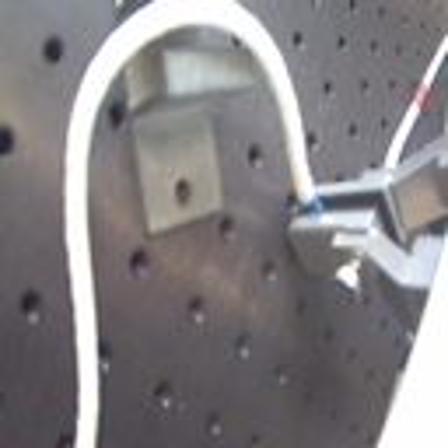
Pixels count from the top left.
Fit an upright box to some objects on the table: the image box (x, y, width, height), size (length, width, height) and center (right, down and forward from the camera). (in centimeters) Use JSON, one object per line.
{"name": "gray metal angle bracket", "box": [126, 49, 126, 185], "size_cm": [4.0, 2.8, 2.7], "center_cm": [-0.9, -1.9, 10.3]}

